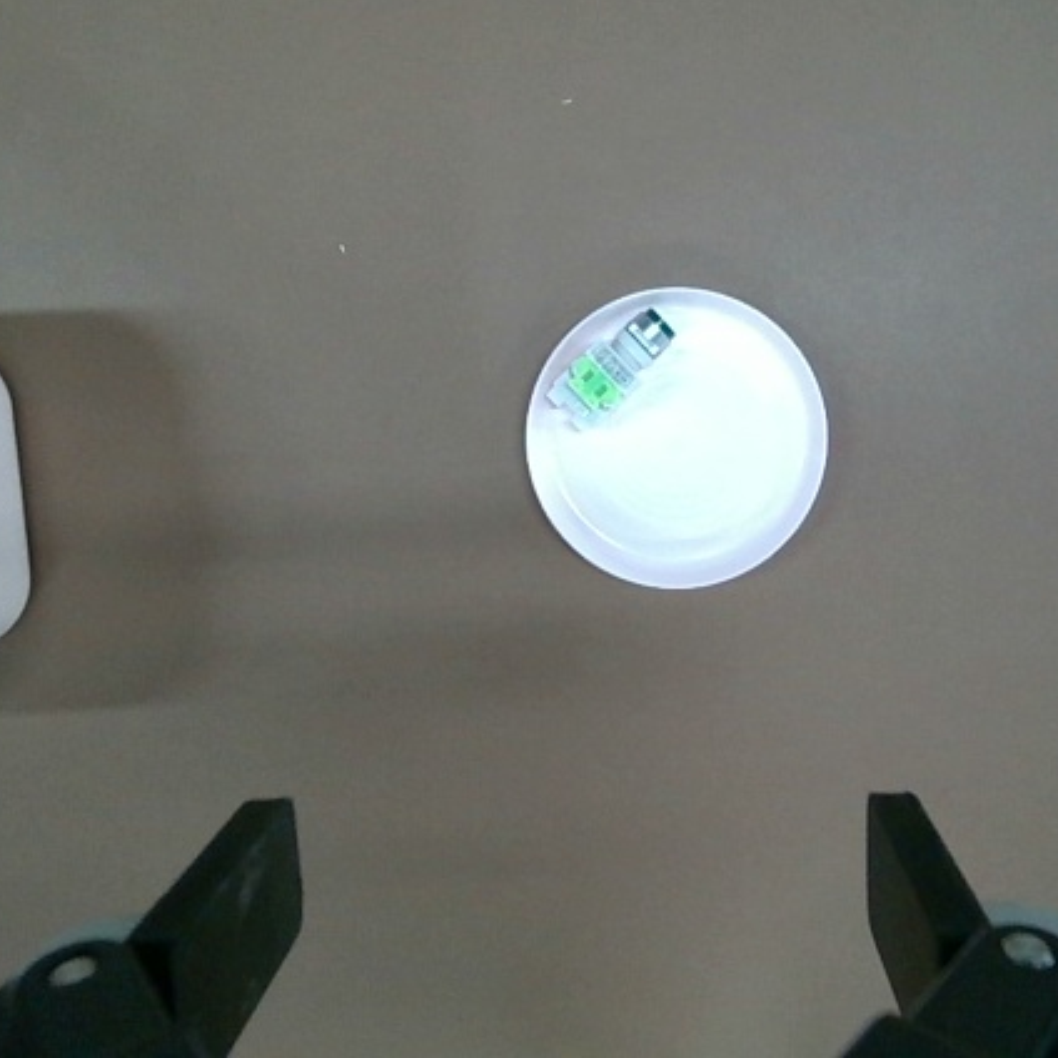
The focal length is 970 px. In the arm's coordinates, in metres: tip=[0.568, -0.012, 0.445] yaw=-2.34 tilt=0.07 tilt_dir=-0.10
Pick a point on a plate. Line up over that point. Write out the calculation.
Plate: at (677, 495)
Going straight down, the gripper lands at: (653, 512)
Error right in the image ≈ 0.015 m
Error up in the image ≈ 0.010 m
Image right, in the arm's axes = (cos(yaw), sin(yaw)) = (cos(-2.34), sin(-2.34)) = (-0.696, -0.718)
Image up, in the arm's axes = (-sin(yaw), cos(yaw)) = (0.718, -0.696)
Move = error right × image right + error up × image up = 0.015 × (-0.696, -0.718) + 0.010 × (0.718, -0.696) = (-0.003, -0.018) m
Target = tip + move = (0.568, -0.012) + (-0.003, -0.018) = (0.565, -0.030) m
Distance to move = √((-0.003)² + (-0.018)²) = 0.018 m
Lined up before moving (within 0.02 m)? 0.018 < 0.02, so yes
